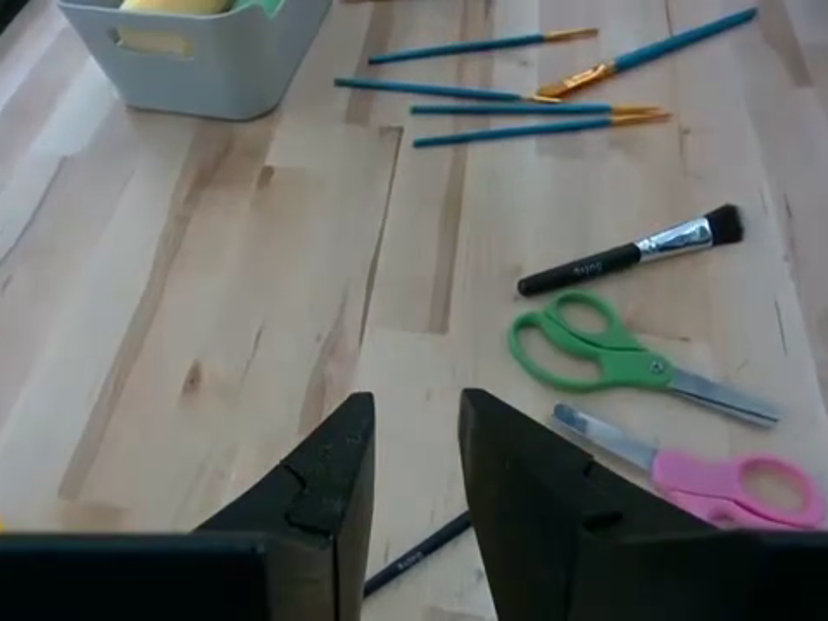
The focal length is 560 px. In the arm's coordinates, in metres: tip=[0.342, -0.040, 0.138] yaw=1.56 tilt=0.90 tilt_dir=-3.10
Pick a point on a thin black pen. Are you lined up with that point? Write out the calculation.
Thin black pen: at (413, 552)
Where the gripper would land if it went straight down: (415, 546)
Error right in the image ≈ -0.001 m
Error up in the image ≈ -0.002 m
Image right, in the arm's axes = (cos(yaw), sin(yaw)) = (cos(1.56), sin(1.56)) = (0.011, 1.000)
Image up, in the arm's axes = (-sin(yaw), cos(yaw)) = (-1.000, 0.011)
Move = error right × image right + error up × image up = -0.001 × (0.011, 1.000) + (-0.002) × (-1.000, 0.011) = (0.002, -0.001) m
New position = tip + move = (0.342, -0.040) + (0.002, -0.001) = (0.344, -0.041) m
Length of the move = √(0.002² + (-0.001)²) = 0.002 m
Lined up (within 0.02 m)? 0.002 < 0.02, so yes
